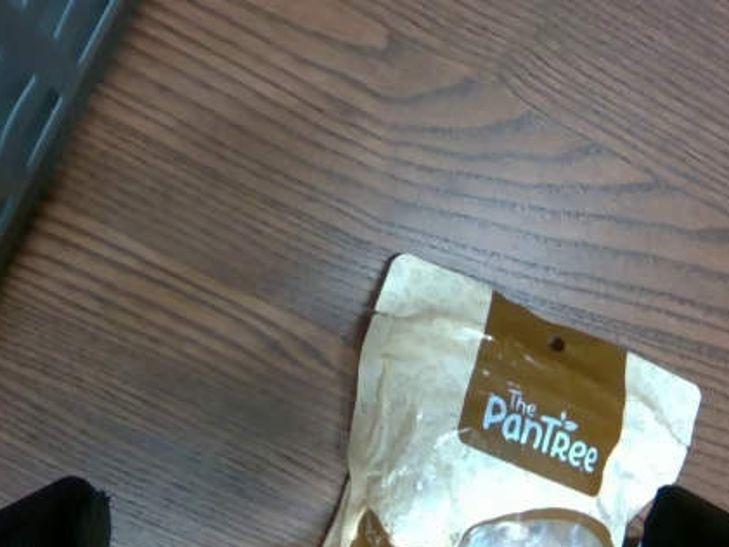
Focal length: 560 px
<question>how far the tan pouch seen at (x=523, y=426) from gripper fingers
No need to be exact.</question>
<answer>roughly 14 cm</answer>
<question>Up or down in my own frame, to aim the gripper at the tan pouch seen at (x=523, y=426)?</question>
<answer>down</answer>
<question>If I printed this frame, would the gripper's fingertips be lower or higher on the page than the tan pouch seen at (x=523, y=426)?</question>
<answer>lower</answer>
